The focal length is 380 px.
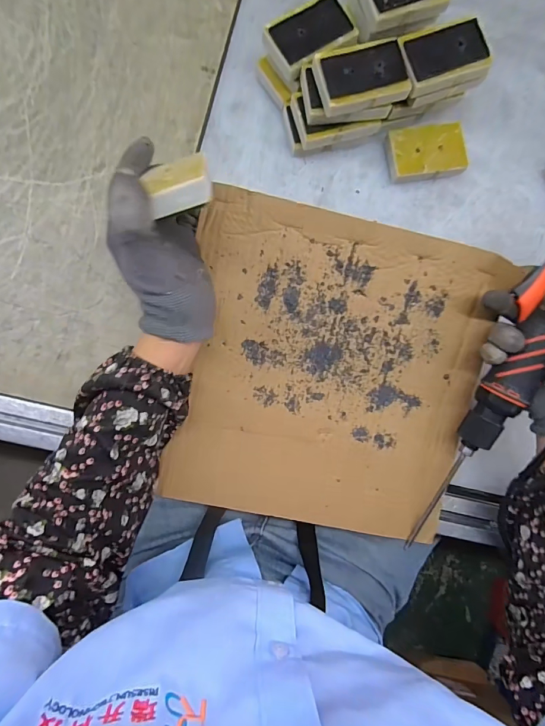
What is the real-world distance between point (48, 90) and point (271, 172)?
0.24m

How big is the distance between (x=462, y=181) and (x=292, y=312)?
25.8 centimetres

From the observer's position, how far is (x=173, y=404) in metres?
0.29

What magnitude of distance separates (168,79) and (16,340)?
1.015 ft

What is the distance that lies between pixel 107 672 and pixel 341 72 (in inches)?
18.69

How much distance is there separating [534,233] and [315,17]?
316mm

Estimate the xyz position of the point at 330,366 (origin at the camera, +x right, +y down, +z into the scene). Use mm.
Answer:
(55, 3, 364)

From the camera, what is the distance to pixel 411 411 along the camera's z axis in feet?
1.24

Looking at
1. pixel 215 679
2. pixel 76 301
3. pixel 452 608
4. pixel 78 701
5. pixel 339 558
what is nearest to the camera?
pixel 78 701

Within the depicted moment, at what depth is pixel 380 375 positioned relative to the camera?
369 mm

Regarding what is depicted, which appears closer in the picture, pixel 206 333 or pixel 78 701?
pixel 78 701

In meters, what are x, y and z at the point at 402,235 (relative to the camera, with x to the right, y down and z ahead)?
(0.114, -0.112, 0.336)

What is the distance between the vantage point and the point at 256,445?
1.225 ft

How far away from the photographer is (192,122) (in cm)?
40.0

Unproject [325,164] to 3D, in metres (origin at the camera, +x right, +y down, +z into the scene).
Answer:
(0.057, -0.214, 0.412)

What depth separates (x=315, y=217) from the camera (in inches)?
12.99

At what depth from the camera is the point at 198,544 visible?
429mm

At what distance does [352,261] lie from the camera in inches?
13.51

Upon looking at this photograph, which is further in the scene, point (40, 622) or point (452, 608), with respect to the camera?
point (452, 608)

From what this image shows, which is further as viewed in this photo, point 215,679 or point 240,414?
point 240,414

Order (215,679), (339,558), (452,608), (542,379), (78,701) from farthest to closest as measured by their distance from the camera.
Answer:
(452,608)
(339,558)
(542,379)
(215,679)
(78,701)

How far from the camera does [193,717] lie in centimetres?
19.3

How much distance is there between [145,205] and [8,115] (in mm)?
276
